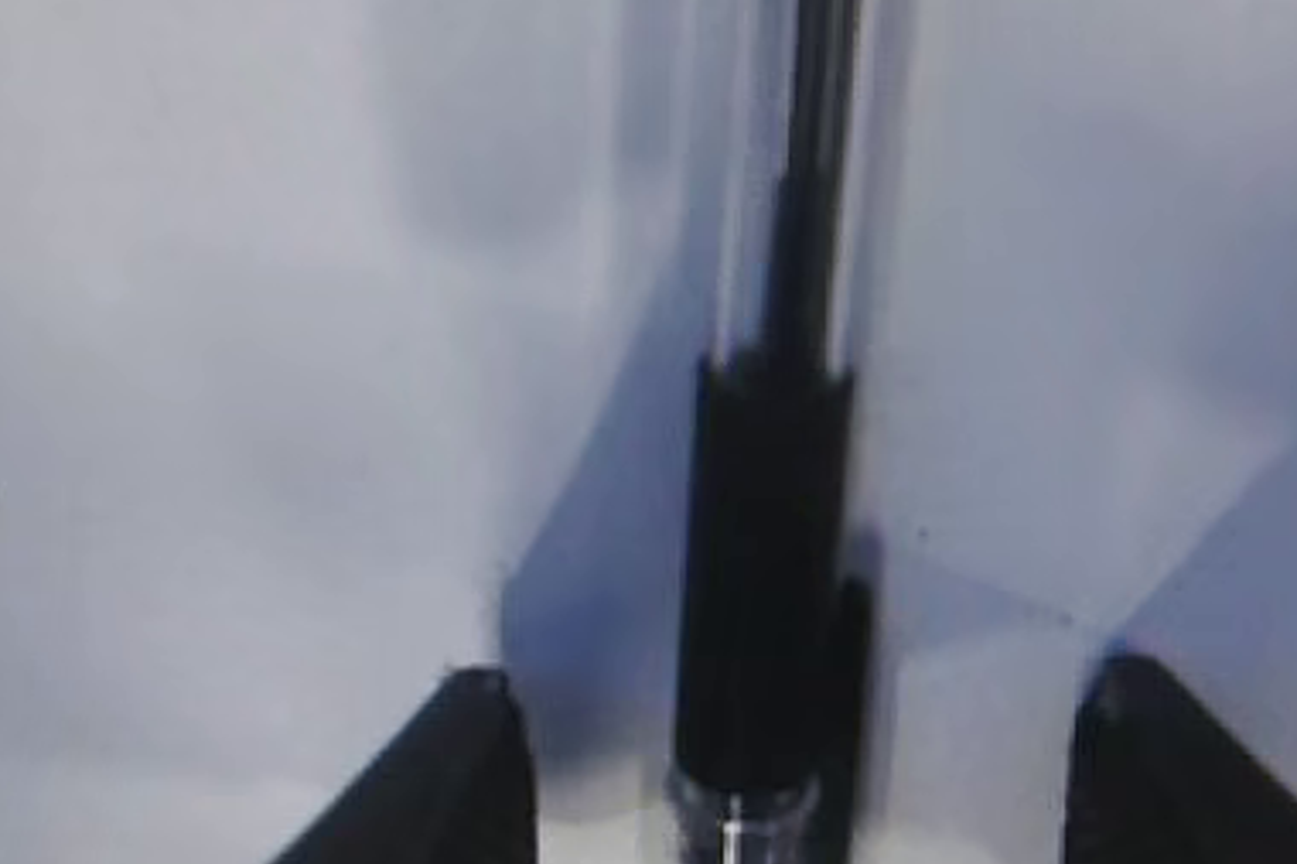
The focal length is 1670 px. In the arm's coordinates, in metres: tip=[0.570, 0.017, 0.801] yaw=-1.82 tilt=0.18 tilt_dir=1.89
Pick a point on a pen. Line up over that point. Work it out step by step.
Pen: at (766, 681)
Where the gripper would land: (788, 715)
Gap right in the image ≈ -0.001 m
Gap up in the image ≈ 0.009 m
Image right, in the arm's axes = (cos(yaw), sin(yaw)) = (cos(-1.82), sin(-1.82)) = (-0.247, -0.969)
Image up, in the arm's axes = (-sin(yaw), cos(yaw)) = (0.969, -0.247)
Move = gap right · image right + gap up · image up = -0.001 · (-0.247, -0.969) + 0.009 · (0.969, -0.247) = (0.009, -0.001) m
New position = tip + move = (0.570, 0.017) + (0.009, -0.001) = (0.579, 0.016) m
Length of the move = √(0.009² + (-0.001)²) = 0.009 m
Lined up already (within 0.02 m)? 0.009 < 0.02, so yes
